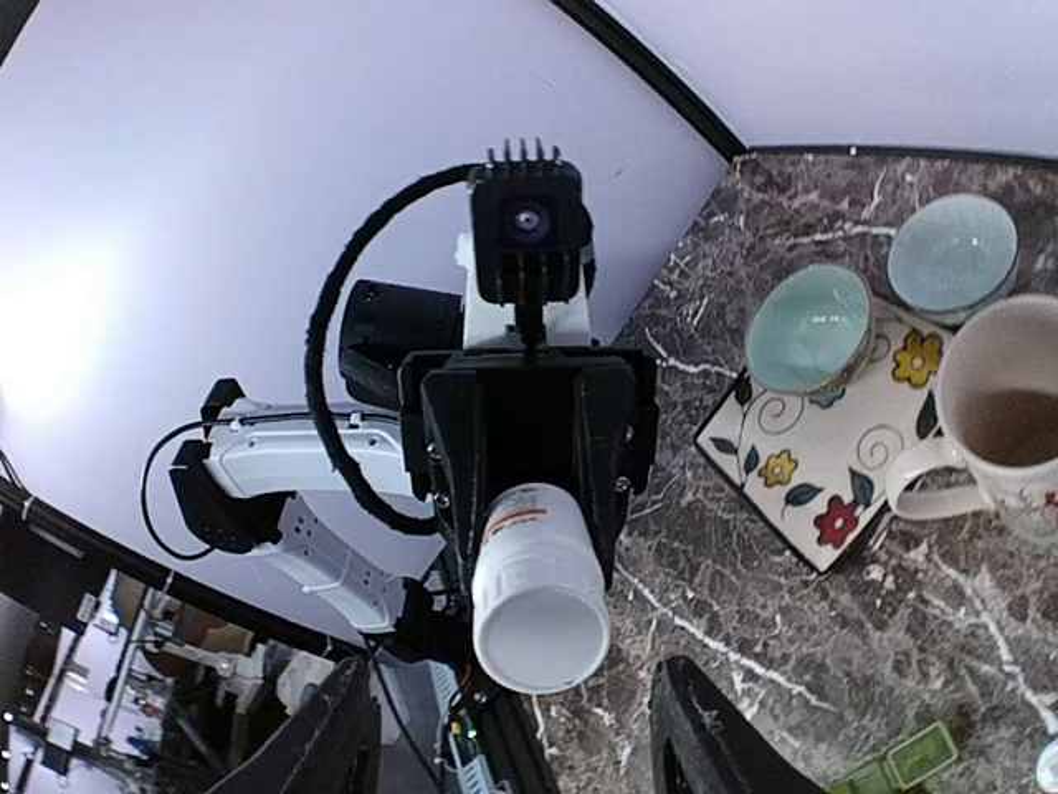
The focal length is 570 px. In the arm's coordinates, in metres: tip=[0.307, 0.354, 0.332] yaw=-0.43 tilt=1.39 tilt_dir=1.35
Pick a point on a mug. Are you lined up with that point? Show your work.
Mug: pixel (997, 379)
Spot straight below the gripper: (926, 745)
Gap right in the picture ≈ 0.133 m
Gap up in the picture ≈ 0.141 m
Picture right, in the arm's axes = (cos(yaw), sin(yaw)) = (cos(-0.43), sin(-0.43)) = (0.909, -0.417)
Picture up, in the arm's axes = (-sin(yaw), cos(yaw)) = (0.417, 0.909)
Move = gap right · picture right + gap up · picture up = 0.133 · (0.909, -0.417) + 0.141 · (0.417, 0.909) = (0.180, 0.073) m
New position = tip + move = (0.307, 0.354) + (0.180, 0.073) = (0.487, 0.427) m
Distance to move = √(0.180² + 0.073²) = 0.194 m
Lined up (within 0.02 m)? 0.194 ≥ 0.02, so no
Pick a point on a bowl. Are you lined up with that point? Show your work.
Bowl: pixel (810, 331)
Spot straight below the gripper: (926, 745)
Gap right in the picture ≈ 0.051 m, after correcting for the viewing angle (in raw pixels, the point is left of the landing spot)
Gap up in the picture ≈ 0.319 m
Picture right, in the arm's axes = (cos(yaw), sin(yaw)) = (cos(-0.43), sin(-0.43)) = (0.909, -0.417)
Picture up, in the arm's axes = (-sin(yaw), cos(yaw)) = (0.417, 0.909)
Move = gap right · picture right + gap up · picture up = 0.051 · (0.909, -0.417) + 0.319 · (0.417, 0.909) = (0.179, 0.269) m
New position = tip + move = (0.307, 0.354) + (0.179, 0.269) = (0.486, 0.623) m
Distance to move = √(0.179² + 0.269²) = 0.323 m
Lined up (within 0.02 m)? 0.323 ≥ 0.02, so no
